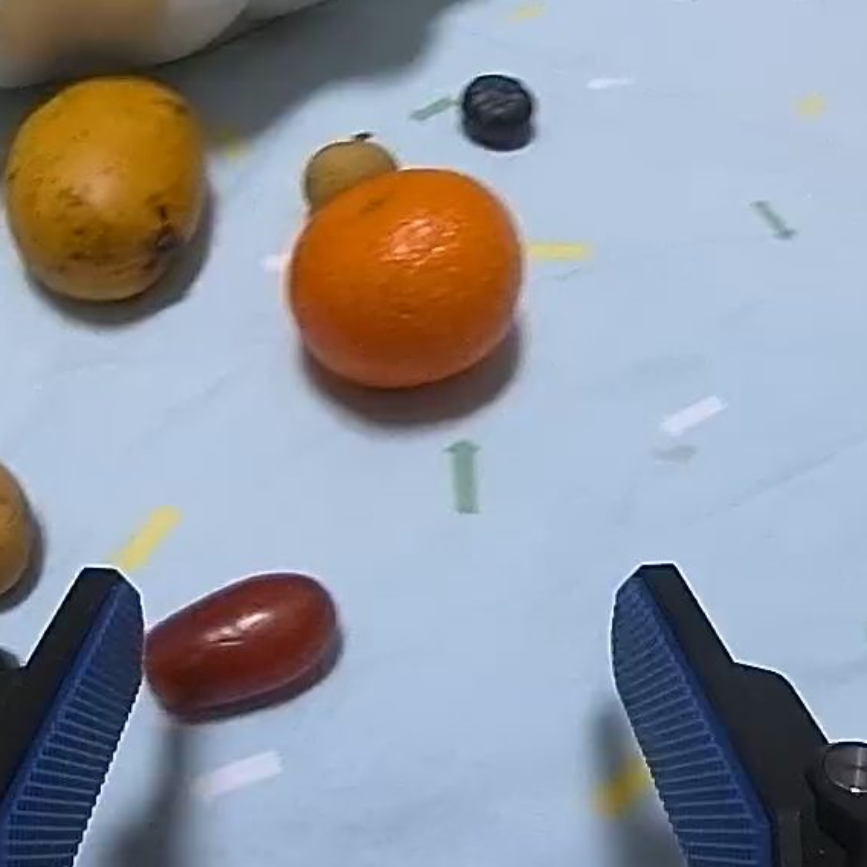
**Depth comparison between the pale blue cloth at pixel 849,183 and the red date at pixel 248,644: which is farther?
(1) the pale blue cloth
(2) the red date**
(1) the pale blue cloth

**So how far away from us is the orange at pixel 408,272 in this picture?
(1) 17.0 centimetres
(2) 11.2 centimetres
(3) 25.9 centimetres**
(1) 17.0 centimetres

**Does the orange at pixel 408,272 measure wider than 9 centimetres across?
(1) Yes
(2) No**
(2) No

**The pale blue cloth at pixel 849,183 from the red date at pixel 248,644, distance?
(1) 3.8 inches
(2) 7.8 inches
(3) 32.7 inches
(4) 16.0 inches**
(2) 7.8 inches

